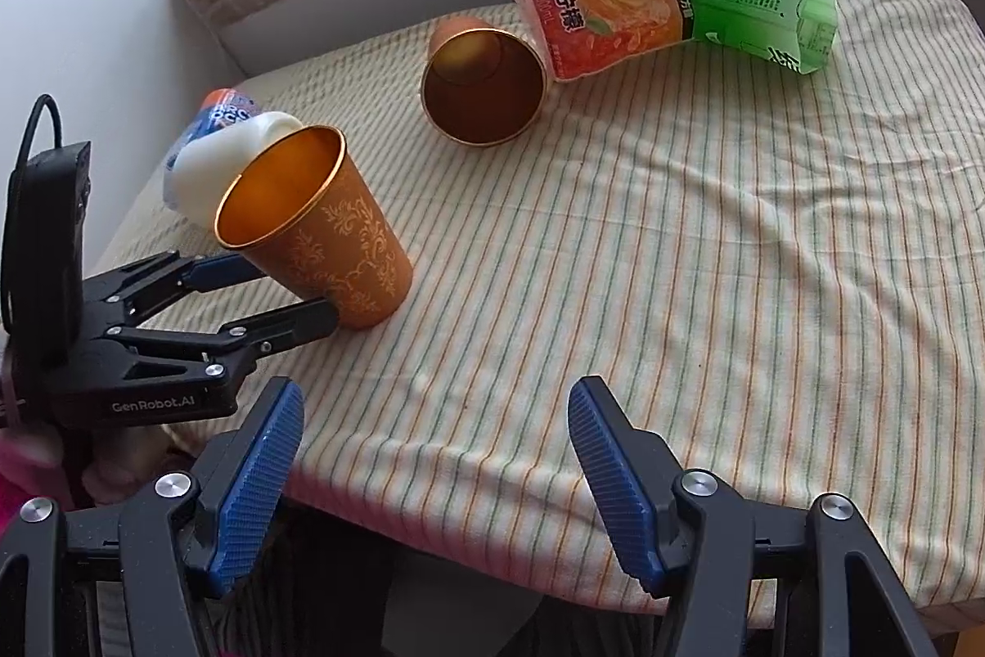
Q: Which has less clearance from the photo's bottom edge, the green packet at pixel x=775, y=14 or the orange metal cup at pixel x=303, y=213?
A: The orange metal cup.
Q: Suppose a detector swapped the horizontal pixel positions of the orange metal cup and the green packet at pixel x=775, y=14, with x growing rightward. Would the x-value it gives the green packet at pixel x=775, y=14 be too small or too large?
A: Too small.
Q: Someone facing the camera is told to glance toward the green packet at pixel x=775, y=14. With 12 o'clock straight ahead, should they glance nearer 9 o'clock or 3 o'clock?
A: 9 o'clock.
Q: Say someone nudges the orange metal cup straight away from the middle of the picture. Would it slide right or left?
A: Left.
